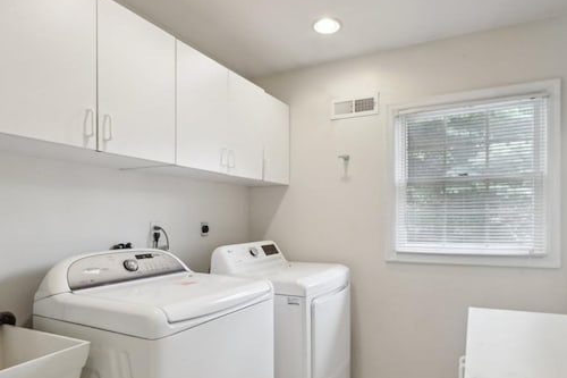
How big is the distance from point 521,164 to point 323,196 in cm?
139

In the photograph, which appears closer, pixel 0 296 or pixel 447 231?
pixel 0 296

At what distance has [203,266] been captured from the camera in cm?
265

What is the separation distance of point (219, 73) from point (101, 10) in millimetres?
786

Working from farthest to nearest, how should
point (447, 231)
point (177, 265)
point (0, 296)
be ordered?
point (447, 231) → point (177, 265) → point (0, 296)

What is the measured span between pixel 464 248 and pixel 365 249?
27.0 inches

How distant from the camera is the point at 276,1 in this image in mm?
2079

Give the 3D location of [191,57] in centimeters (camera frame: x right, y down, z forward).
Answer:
(-50, -73, 204)

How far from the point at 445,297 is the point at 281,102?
1.93m

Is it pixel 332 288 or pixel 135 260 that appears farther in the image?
pixel 332 288

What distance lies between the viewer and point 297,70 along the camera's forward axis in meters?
3.04

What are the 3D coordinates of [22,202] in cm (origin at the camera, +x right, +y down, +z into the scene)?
(-114, 6, 166)

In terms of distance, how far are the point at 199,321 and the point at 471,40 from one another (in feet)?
7.96

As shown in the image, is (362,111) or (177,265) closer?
(177,265)

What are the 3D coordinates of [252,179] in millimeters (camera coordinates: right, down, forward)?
(-219, -65, 2626)

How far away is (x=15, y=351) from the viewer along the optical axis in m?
1.43

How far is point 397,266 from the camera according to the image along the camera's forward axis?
2.56 m

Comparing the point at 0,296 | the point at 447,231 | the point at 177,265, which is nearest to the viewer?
the point at 0,296

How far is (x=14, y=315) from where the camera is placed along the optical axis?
1.62 m

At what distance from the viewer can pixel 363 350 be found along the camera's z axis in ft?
8.71

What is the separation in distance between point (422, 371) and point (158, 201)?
6.97 ft

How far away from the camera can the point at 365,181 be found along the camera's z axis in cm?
270

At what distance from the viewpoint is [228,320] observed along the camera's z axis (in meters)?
1.51
